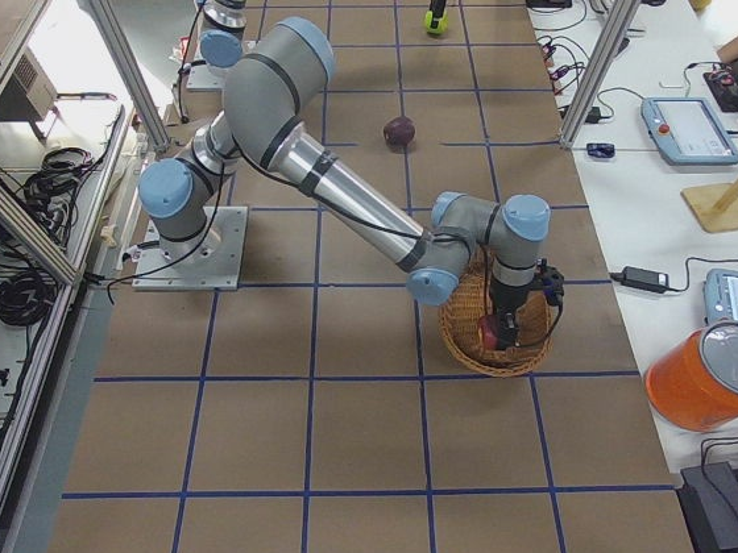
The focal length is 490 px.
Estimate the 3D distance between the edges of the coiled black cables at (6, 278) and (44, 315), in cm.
24.0
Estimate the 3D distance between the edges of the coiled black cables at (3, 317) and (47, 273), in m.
0.22
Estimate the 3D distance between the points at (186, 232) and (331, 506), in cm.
66.9
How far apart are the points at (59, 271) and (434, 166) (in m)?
1.52
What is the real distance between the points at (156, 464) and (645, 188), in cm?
149.1
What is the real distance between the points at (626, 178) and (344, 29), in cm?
106.9
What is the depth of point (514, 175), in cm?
135.7
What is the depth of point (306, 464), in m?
0.97
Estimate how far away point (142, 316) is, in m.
1.15
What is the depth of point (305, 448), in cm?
98.9
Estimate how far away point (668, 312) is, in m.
1.23
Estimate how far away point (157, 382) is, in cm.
106.1
